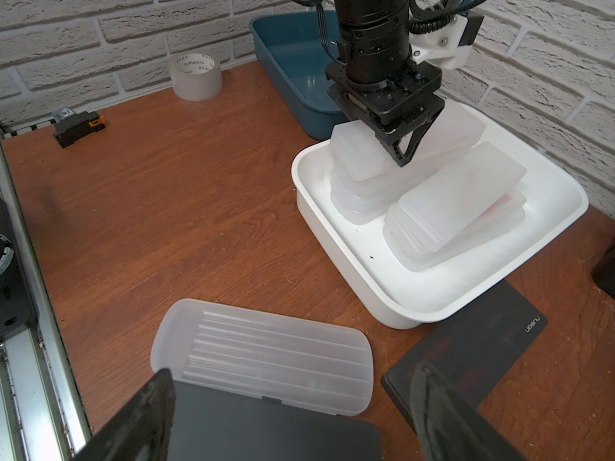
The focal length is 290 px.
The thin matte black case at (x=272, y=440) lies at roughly 25.2 cm from the camera.
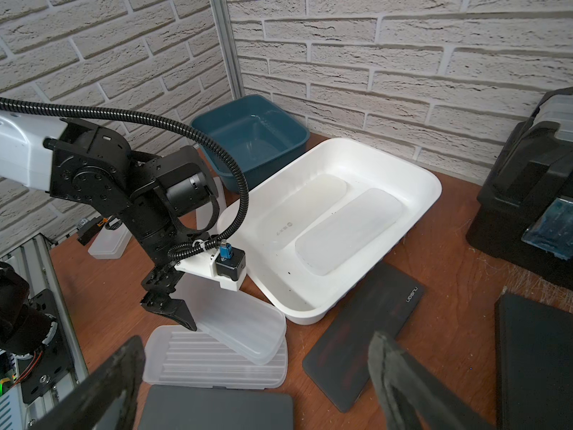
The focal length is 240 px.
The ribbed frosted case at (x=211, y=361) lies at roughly 33.5 cm from the camera.
